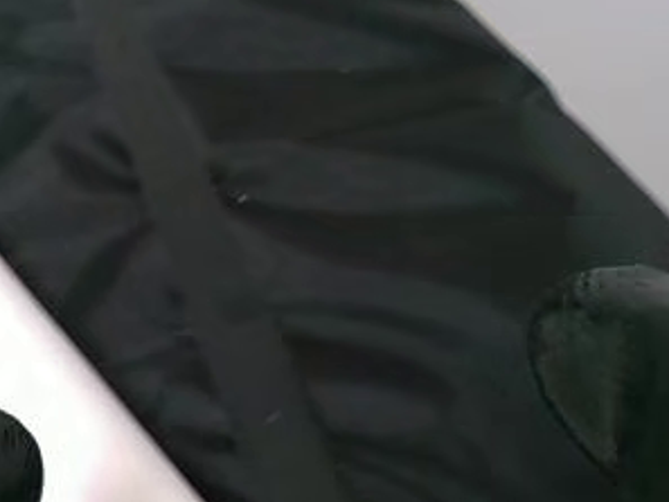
depth of the point at x=230, y=424 167 millimetres.
depth of the point at x=147, y=354 178 millimetres.
depth of the point at x=314, y=145 219 millimetres.
depth of the point at x=343, y=316 187 millimetres.
depth of the point at x=93, y=287 190 millimetres.
depth of the point at x=384, y=347 181 millimetres.
How far is the point at x=61, y=156 from me, looking through this camera? 219 millimetres.
The point at x=61, y=156 from the point at x=147, y=354, distance? 67 millimetres.
